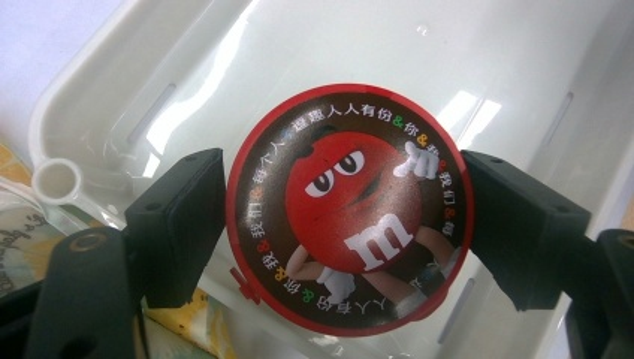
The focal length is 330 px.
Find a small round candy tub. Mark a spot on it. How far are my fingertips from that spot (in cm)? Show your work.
Where the fingertips would meet: at (346, 185), depth ≈ 11.2 cm
Small round candy tub: at (347, 208), depth ≈ 7.7 cm
Ahead = object depth − fingertip depth = 7.7 − 11.2 = -3.5 cm
Right of the fingertips ≈ -0.3 cm
Down from the fingertips ≈ 0.5 cm
Straight-line distance = √(ahead² + right² + down²) = √((-3.5)² + (-0.3)² + 0.5²) = 3.5 cm
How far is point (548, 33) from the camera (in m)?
0.182
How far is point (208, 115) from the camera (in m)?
0.156
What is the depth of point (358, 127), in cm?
7.9
